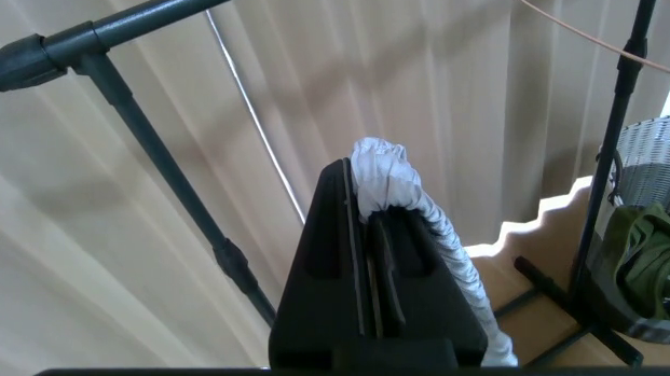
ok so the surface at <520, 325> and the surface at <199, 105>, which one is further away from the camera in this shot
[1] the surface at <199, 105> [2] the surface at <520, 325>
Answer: 2
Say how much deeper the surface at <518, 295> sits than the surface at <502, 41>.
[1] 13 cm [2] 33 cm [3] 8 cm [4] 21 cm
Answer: 2
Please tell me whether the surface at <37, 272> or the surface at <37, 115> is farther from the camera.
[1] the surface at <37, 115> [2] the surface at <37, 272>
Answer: 2
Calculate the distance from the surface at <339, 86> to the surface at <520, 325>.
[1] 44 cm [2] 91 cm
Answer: 2
